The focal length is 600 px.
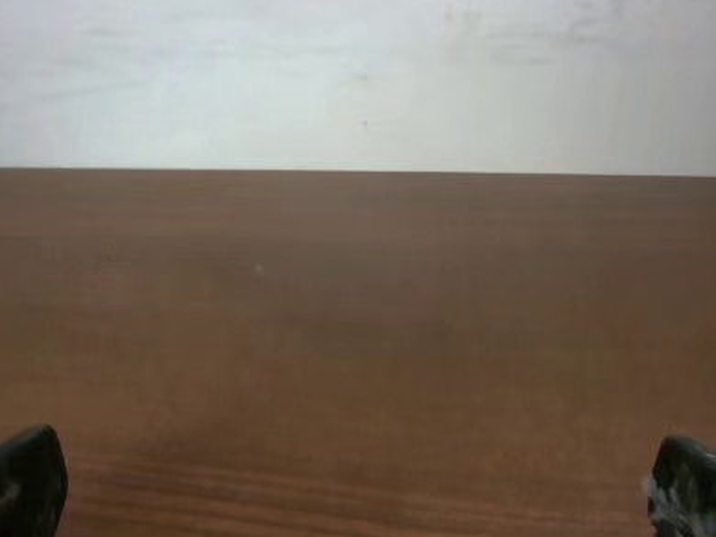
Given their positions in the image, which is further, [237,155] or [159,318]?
[237,155]

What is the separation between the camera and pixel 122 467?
0.312 m

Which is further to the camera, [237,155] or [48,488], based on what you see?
[237,155]

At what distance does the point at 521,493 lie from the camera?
11.36 inches

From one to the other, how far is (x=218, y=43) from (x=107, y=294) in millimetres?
276

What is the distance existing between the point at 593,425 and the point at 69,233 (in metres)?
0.457

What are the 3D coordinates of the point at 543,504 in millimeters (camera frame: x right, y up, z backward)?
(87, -111, -283)

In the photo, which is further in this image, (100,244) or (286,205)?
(286,205)

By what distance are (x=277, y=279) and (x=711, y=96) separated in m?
0.434

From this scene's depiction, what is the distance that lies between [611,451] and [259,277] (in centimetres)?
27.3

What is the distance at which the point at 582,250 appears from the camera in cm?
48.0

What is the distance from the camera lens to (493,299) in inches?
16.73

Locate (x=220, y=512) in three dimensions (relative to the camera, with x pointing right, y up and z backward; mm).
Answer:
(-65, -116, -288)

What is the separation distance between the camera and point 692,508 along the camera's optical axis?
0.280ft

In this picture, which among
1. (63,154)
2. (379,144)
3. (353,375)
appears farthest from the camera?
(63,154)

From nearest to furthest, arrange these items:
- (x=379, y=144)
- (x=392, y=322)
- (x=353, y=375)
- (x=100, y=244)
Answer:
(x=353, y=375) < (x=392, y=322) < (x=100, y=244) < (x=379, y=144)

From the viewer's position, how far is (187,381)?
36.6 centimetres

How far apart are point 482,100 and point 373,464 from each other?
0.392m

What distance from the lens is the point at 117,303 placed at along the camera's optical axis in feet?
1.450

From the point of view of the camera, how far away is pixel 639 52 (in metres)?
0.535

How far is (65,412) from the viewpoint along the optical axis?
34.7cm

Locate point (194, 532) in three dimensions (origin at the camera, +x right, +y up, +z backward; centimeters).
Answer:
(-7.5, -12.1, -27.9)

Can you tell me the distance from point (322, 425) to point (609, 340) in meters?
0.192
